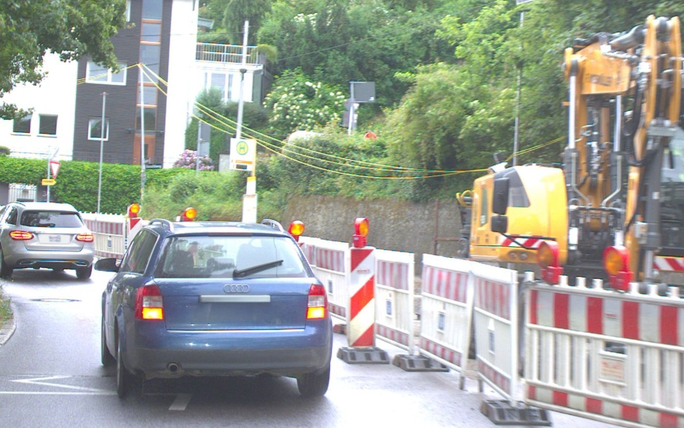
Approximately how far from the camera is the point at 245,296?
40.7 feet

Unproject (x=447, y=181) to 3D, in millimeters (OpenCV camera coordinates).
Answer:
(2618, -813, 41942)

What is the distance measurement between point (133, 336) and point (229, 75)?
6332 cm

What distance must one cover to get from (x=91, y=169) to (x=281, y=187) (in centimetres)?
2000

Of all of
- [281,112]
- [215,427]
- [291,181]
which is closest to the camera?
[215,427]

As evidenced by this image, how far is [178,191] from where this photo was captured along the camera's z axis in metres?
57.8

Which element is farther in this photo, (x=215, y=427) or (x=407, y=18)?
(x=407, y=18)

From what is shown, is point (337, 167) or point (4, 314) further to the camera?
point (337, 167)

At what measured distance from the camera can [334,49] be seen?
7565 cm

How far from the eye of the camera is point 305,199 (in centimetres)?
4887

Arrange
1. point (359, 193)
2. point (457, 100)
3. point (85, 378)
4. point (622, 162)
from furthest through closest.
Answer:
point (359, 193) → point (457, 100) → point (622, 162) → point (85, 378)

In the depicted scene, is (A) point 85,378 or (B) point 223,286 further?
(A) point 85,378

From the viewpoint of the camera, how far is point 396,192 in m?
44.4

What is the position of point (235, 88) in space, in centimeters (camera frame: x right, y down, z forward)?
(-470, -551, 7430)

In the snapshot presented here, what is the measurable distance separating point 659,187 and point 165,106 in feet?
189

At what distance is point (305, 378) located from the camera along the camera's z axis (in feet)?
41.1

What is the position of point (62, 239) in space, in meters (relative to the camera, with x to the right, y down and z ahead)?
(-5.24, 0.47, 31.46)

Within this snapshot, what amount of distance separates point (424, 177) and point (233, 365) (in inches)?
1182

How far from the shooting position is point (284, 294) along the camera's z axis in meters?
12.4

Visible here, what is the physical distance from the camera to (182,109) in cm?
7343

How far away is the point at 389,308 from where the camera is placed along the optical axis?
1714cm

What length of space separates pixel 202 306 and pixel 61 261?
63.7 feet

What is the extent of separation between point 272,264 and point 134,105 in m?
61.2
